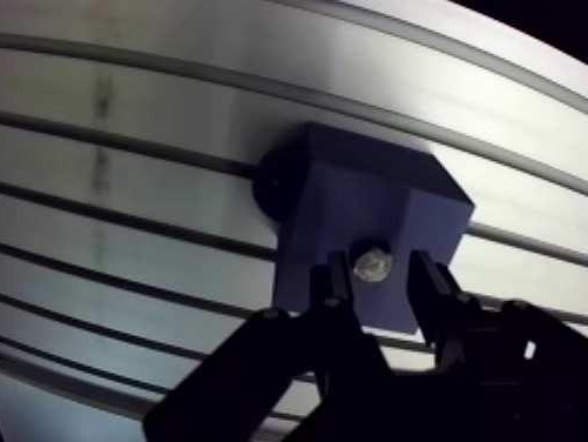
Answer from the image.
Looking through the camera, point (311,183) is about 17.2cm away.
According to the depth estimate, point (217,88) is 23.4cm from the camera.
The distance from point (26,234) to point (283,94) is 20.2cm.
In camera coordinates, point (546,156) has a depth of 24.5cm.
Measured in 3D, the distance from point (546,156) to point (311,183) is 16.8cm.
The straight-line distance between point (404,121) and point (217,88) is 10.5cm.
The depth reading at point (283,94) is 24.1cm.
